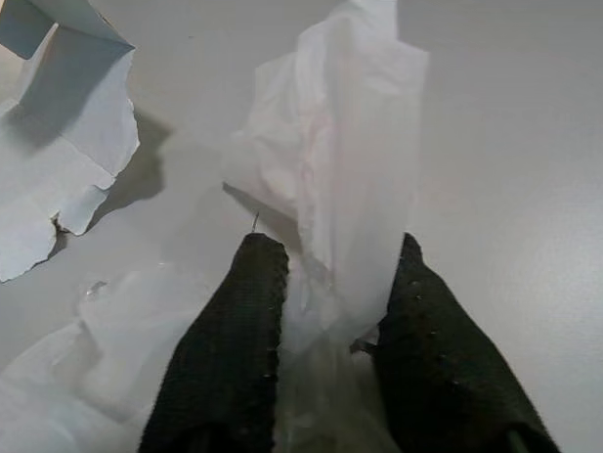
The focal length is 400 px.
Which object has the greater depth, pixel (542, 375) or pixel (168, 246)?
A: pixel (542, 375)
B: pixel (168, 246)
B
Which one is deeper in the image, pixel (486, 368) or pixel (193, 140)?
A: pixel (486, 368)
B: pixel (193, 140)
B
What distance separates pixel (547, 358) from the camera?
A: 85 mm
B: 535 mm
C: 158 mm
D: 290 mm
A
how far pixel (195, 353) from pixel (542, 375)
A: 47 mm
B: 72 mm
B
